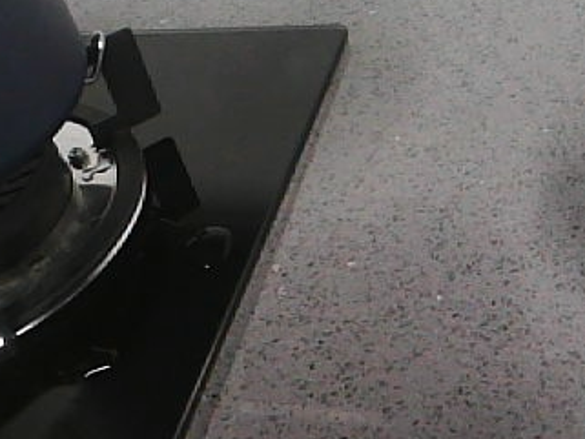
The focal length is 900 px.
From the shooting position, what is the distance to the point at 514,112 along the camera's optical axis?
0.419 m

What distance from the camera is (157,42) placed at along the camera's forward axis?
1.684 feet

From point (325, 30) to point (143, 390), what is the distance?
23.8 centimetres

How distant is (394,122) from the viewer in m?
0.432

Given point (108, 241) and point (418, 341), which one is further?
point (108, 241)

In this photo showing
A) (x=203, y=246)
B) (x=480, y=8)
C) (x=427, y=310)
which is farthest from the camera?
(x=480, y=8)

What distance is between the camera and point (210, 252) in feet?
1.255

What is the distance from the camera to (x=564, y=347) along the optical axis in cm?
31.6

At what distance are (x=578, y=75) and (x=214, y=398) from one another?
236mm

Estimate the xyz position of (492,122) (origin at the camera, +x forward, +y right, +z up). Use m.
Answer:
(0.417, 0.094, 0.045)

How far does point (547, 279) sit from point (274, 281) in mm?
110

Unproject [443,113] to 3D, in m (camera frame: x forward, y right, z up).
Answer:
(0.431, 0.073, 0.051)

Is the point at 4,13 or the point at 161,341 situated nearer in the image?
the point at 4,13

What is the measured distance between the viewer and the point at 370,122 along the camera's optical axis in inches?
17.18

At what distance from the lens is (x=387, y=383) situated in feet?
1.056

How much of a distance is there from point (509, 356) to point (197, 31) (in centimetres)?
28.2

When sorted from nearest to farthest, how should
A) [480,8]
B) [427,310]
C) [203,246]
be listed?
1. [427,310]
2. [203,246]
3. [480,8]

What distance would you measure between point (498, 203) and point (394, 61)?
0.126 meters

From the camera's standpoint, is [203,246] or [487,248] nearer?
[487,248]

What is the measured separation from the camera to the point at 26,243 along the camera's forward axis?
38.3cm

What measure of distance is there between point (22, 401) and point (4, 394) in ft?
0.034

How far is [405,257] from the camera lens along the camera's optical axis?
364 millimetres

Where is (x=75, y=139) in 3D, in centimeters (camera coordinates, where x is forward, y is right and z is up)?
(44.5, -10.5, 3.9)
